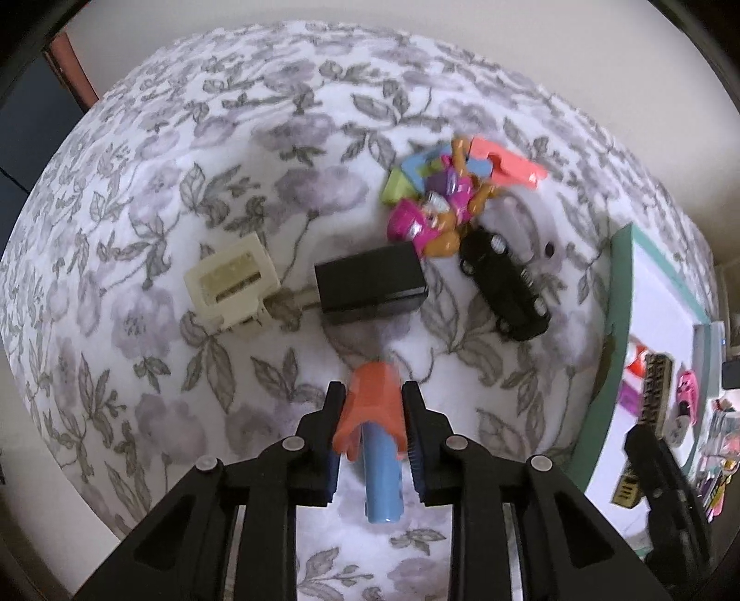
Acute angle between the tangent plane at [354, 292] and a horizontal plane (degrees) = 4 degrees
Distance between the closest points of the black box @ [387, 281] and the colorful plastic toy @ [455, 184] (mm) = 41 millimetres
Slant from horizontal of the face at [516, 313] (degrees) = 77 degrees
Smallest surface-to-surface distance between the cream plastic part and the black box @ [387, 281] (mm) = 24 millimetres
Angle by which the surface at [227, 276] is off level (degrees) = 71 degrees
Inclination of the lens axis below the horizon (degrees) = 75 degrees
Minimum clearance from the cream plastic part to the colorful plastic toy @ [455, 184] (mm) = 100 millimetres
